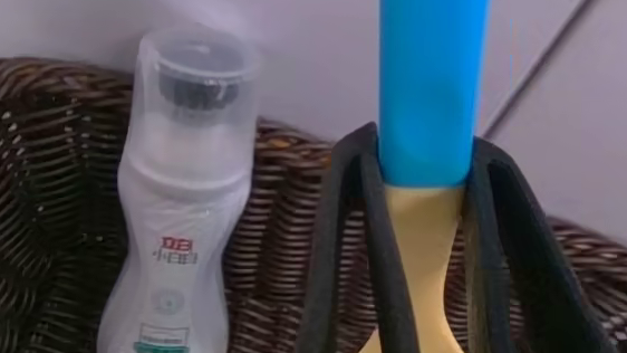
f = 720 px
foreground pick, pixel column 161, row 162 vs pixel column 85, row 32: Pixel column 161, row 162.
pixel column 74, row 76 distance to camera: 275 millimeters.
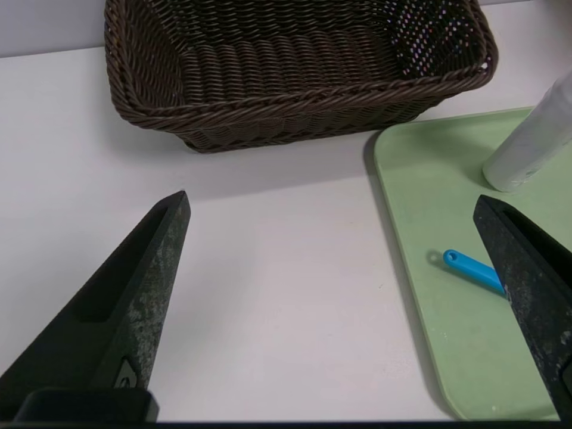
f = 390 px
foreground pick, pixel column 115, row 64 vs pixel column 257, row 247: Pixel column 115, row 64.
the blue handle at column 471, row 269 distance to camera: 304 millimeters.
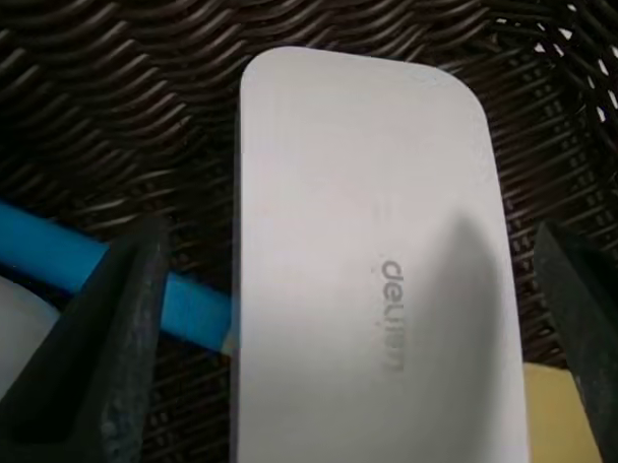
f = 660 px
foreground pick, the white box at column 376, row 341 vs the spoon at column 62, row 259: The white box.
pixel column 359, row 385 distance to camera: 127 millimeters.
